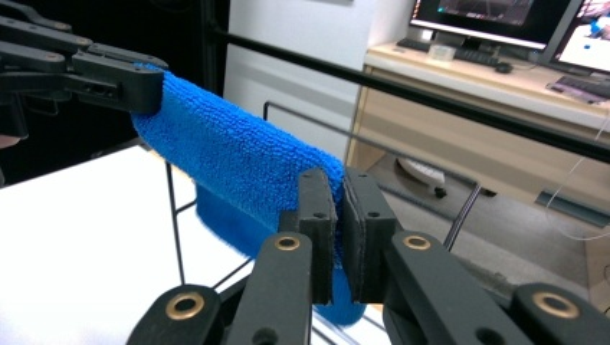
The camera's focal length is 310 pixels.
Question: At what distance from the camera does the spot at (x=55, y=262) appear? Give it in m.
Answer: 0.420 meters

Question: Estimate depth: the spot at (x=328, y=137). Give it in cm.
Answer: 162.0 centimeters

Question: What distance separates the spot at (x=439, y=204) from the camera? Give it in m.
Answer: 1.673 meters

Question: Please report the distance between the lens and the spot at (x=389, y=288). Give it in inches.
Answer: 2.9 inches

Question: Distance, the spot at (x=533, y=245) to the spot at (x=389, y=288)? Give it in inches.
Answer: 71.0 inches

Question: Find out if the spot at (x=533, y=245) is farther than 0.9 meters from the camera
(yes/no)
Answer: yes

